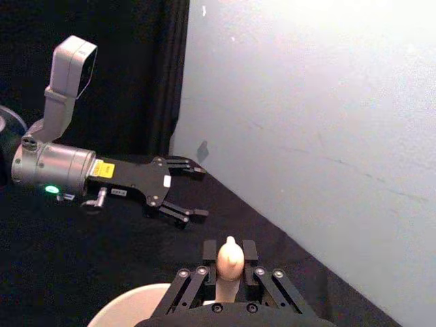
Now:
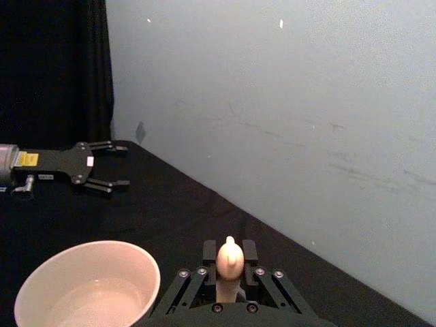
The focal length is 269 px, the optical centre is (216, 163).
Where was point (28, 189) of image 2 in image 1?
[100, 204]
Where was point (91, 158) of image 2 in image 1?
[168, 177]
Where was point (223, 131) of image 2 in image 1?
[306, 165]
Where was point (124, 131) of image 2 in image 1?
[184, 148]
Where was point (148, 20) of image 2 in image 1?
[232, 39]
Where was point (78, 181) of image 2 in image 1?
[153, 203]
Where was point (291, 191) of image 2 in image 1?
[393, 251]
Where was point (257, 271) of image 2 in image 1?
on the gripper
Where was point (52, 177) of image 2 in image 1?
[125, 193]
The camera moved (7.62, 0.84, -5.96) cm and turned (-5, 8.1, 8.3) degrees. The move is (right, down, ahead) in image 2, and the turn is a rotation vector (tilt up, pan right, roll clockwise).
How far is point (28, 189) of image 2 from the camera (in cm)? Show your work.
Same point in image 1: (100, 204)
Lens distortion: small
With the camera's turn undone = (100, 204) rotated by (5, -8.1, -8.3) degrees = (60, 202)
Disparity in x = 60 - 28 = 32 px
Pixels from centre = 60 - 216 = -156 px
Depth = (focal length · move right - pixels from centre · move ahead) / disparity = (269 · 7.62 - (-156) · (-5.96)) / 32 = (2049.78 - 929.76) / 32 = 1120.02 / 32 = 35.0 cm
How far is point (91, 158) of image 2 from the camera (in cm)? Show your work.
Same point in image 1: (168, 177)
Lens distortion: small
With the camera's turn undone = (168, 177) rotated by (5, -8.1, -8.3) degrees = (129, 163)
Disparity in x = 129 - 91 = 38 px
Pixels from centre = 129 - 216 = -87 px
Depth = (focal length · move right - pixels from centre · move ahead) / disparity = (269 · 7.62 - (-87) · (-5.96)) / 38 = (2049.78 - 518.52) / 38 = 1531.26 / 38 = 40.3 cm
